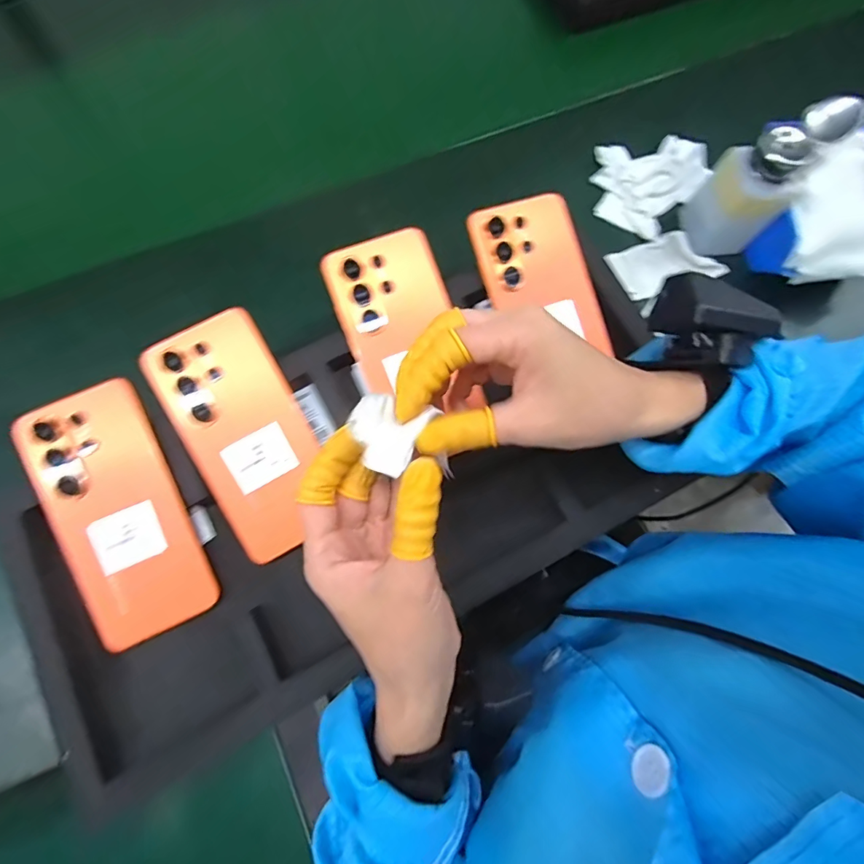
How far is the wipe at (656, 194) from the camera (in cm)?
44.8
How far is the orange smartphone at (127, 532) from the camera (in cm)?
31.0
